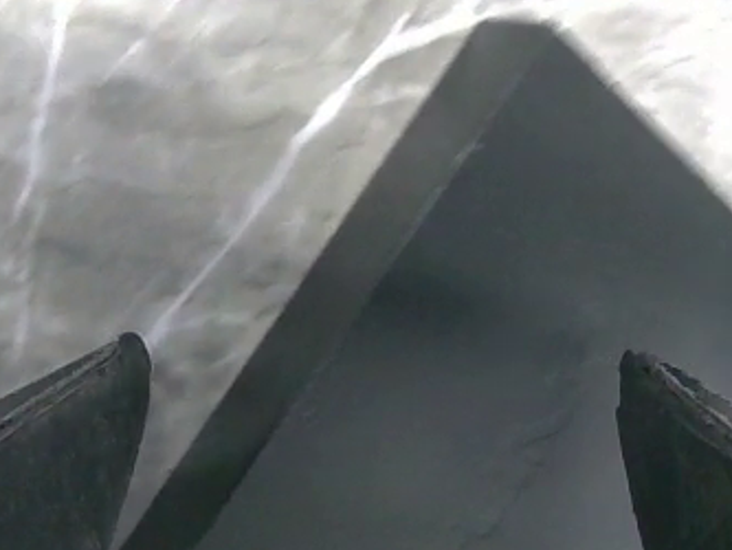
Query: Pixel (135, 34) is how far from the camera?
Result: 0.146m.
Query: What's the z-distance of pixel (258, 71) from the camera?
Result: 0.155m.
Query: Depth reading at pixel (264, 337)?
Result: 0.169m.
